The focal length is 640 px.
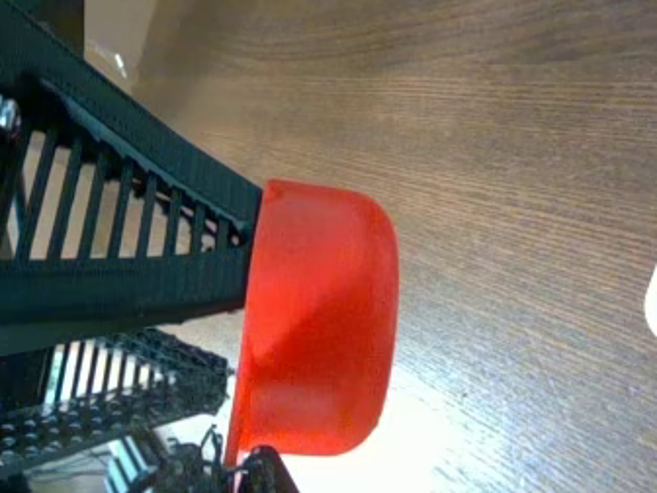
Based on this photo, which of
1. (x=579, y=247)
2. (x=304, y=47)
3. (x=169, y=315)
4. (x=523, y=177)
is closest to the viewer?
(x=169, y=315)

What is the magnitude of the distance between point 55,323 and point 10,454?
106mm

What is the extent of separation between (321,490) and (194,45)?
480mm

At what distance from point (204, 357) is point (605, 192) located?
15.8cm

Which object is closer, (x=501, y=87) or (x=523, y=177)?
(x=523, y=177)

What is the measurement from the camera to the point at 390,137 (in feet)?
1.172

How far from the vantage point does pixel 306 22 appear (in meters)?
0.465

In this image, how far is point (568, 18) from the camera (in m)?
0.280

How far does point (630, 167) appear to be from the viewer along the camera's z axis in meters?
0.244

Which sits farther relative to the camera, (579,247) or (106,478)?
(106,478)

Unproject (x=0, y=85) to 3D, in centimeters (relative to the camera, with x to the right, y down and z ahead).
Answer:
(-5.5, -2.7, 10.0)

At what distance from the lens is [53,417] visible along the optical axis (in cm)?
18.1

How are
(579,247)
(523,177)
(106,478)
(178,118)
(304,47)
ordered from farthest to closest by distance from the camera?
(178,118) > (106,478) > (304,47) > (523,177) > (579,247)

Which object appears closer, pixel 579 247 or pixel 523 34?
pixel 579 247

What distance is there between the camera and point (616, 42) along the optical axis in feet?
0.851

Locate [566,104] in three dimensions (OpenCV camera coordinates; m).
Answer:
(0.094, -0.057, 0.271)

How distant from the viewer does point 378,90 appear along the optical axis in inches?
14.77

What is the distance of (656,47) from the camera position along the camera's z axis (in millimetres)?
247

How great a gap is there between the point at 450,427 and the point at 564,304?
0.072 meters

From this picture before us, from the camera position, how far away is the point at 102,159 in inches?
4.47

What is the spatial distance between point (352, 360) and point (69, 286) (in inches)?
1.82

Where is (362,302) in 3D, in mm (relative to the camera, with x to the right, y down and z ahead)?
(5, 9, 104)

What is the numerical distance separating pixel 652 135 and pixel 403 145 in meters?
0.131
